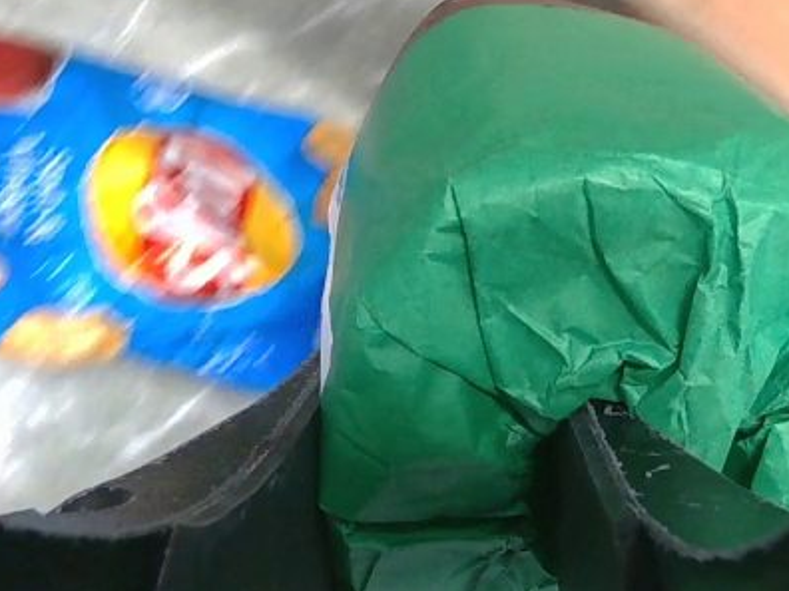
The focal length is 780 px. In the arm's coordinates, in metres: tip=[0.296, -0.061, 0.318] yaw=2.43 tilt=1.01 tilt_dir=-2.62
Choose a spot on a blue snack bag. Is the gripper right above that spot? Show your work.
Blue snack bag: pixel (64, 209)
Spot straight below the gripper: (458, 362)
Gap right in the image ≈ -0.072 m
Gap up in the image ≈ 0.050 m
Image right, in the arm's axes = (cos(yaw), sin(yaw)) = (cos(2.43), sin(2.43)) = (-0.757, 0.653)
Image up, in the arm's axes = (-sin(yaw), cos(yaw)) = (-0.653, -0.757)
Move = gap right × image right + gap up × image up = -0.072 × (-0.757, 0.653) + 0.050 × (-0.653, -0.757) = (0.022, -0.085) m
Goal = tip + move = (0.296, -0.061) + (0.022, -0.085) = (0.318, -0.146) m
Distance to move = √(0.022² + (-0.085)²) = 0.088 m
Lined up (within 0.02 m)? 0.088 ≥ 0.02, so no
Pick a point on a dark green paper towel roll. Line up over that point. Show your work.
Dark green paper towel roll: pixel (582, 219)
Spot straight below the gripper: (458, 362)
Gap right in the image ≈ -0.008 m (measured parallel to the ground, though from here the point appears right of the landing spot)
Gap up in the image ≈ 0.022 m
Image right, in the arm's axes = (cos(yaw), sin(yaw)) = (cos(2.43), sin(2.43)) = (-0.757, 0.653)
Image up, in the arm's axes = (-sin(yaw), cos(yaw)) = (-0.653, -0.757)
Move = gap right × image right + gap up × image up = -0.008 × (-0.757, 0.653) + 0.022 × (-0.653, -0.757) = (-0.008, -0.022) m
Goal = tip + move = (0.296, -0.061) + (-0.008, -0.022) = (0.288, -0.083) m
Distance to move = √((-0.008)² + (-0.022)²) = 0.023 m
Lined up before moving (within 0.02 m)? 0.023 ≥ 0.02, so no
